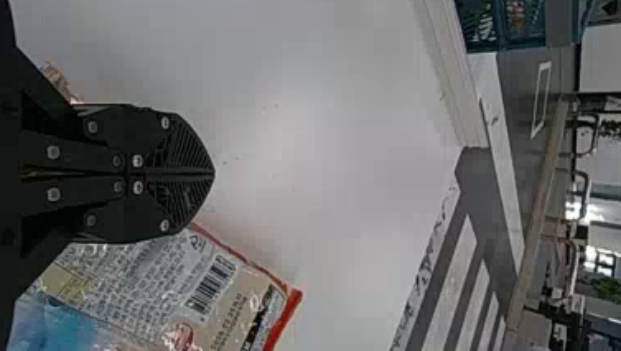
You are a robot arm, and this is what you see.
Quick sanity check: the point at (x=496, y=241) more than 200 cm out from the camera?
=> Yes
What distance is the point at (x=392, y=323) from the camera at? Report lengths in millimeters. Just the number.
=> 489
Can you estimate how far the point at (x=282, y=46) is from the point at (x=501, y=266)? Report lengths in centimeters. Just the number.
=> 516.4
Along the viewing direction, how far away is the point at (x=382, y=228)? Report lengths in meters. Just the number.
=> 0.439
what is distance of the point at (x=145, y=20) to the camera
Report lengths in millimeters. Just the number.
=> 200
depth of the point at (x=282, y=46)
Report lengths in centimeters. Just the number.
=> 28.0
